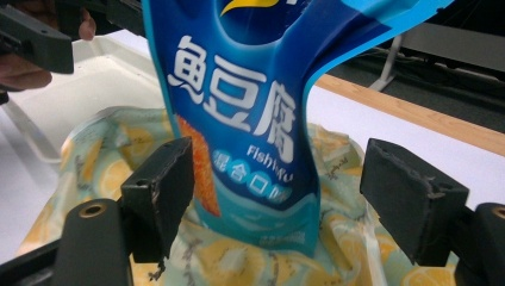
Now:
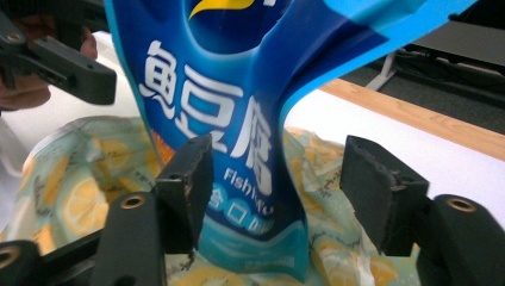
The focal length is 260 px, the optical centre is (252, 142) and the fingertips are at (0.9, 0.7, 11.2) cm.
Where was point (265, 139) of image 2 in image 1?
[290, 112]
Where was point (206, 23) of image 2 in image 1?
[236, 19]
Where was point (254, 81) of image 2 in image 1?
[276, 68]
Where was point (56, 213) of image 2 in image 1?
[94, 188]
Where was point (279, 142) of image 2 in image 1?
[301, 114]
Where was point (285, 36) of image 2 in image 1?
[306, 28]
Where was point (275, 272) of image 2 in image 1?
[286, 249]
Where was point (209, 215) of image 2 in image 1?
[231, 189]
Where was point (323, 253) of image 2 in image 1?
[332, 223]
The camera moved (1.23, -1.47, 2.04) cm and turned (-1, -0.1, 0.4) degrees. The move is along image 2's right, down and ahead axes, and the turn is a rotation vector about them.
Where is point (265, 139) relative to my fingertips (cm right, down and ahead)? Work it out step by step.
Same point in image 1: (290, 112)
Lens distortion: small
Corrected for the turn = (290, 112) rotated by (1, 0.1, -0.4) degrees = (290, 107)
Disparity in y = 107 - 139 = -32 px
Pixels from centre = 107 - 142 = -35 px
Depth = (focal length × move down - pixels from centre × move ahead) / disparity = (260 × (-1.47) - (-35) × 2.04) / (-32) = (-382.2 - (-71.4)) / (-32) = -310.8 / (-32) = 9.7 cm
Right of the camera = (x - centre x) × depth / focal length = (265 - 252) × 9.7 / 260 = 0.5 cm
Down from the camera = (y - centre y) × depth / focal length = (139 - 142) × 9.7 / 260 = -0.1 cm
From the fingertips = (right, down, depth) - fingertips = (0.5, -0.1, 9.7) - (0.9, 0.7, 11.2) = (-0.4, -0.8, -1.5) cm
If I closed now, would that point be between the fingertips? maybe
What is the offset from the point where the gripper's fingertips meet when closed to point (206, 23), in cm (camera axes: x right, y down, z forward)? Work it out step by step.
Same point in image 1: (236, 19)
Lens distortion: small
Corrected for the turn = (236, 19) rotated by (1, 0.1, -0.4) degrees = (235, 14)
Disparity in x = 235 - 206 = 29 px
Pixels from centre = 235 - 252 = -17 px
Depth = (focal length × move right - pixels from centre × move ahead) / disparity = (260 × 1.23 - (-17) × 2.04) / 29 = (319.8 - (-34.68)) / 29 = 354.48 / 29 = 12.2 cm
Right of the camera = (x - centre x) × depth / focal length = (206 - 252) × 12.2 / 260 = -2.2 cm
Down from the camera = (y - centre y) × depth / focal length = (23 - 142) × 12.2 / 260 = -5.6 cm
From the fingertips = (right, down, depth) - fingertips = (-2.2, -5.6, 12.2) - (0.9, 0.7, 11.2) = (-3.1, -6.3, 1.0) cm
If I closed now, would that point be between the fingertips? no
